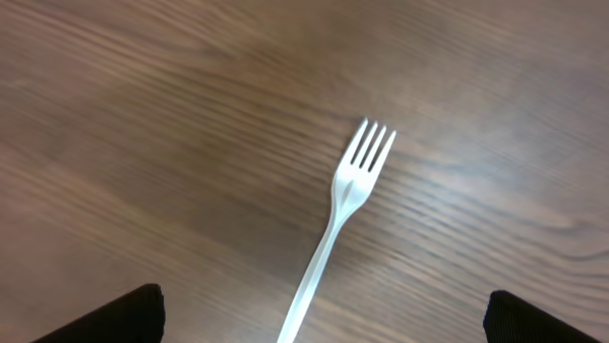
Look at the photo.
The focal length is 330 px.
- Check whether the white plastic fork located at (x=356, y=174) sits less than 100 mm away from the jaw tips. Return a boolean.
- false
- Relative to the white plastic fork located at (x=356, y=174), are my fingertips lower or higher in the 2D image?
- lower
